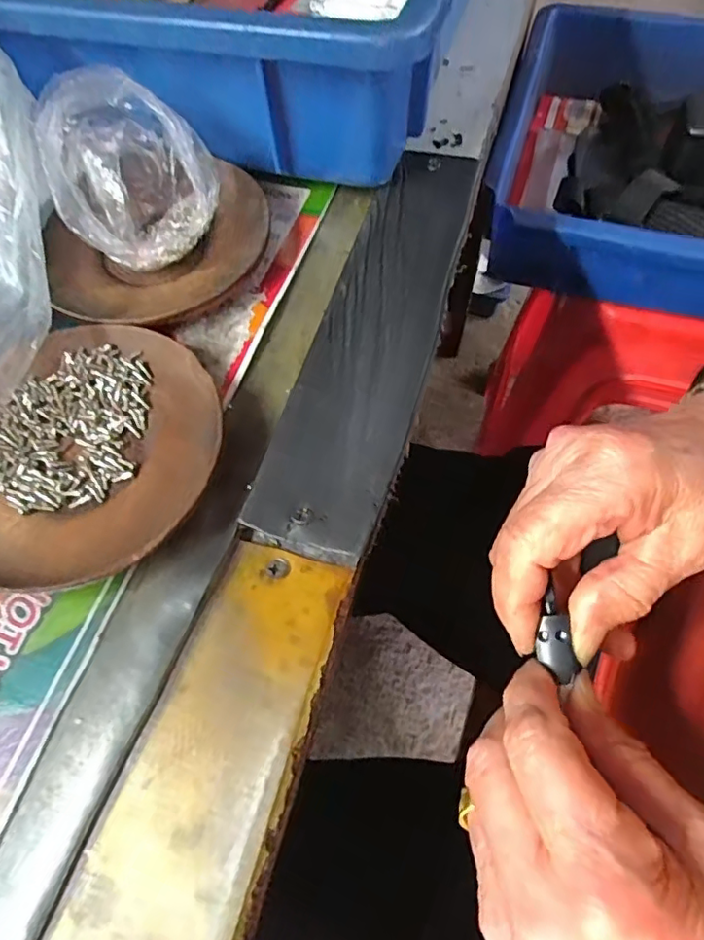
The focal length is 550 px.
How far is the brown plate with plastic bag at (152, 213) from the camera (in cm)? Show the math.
Endpoints: (112, 67), (112, 324)
Actual span ≈ 11.5 cm
Span in the image = 324 − 67 = 257 px
Distance from the camera = focal length × actual span / span in the image = 550 × 11.5 / 257 = 24.6 cm
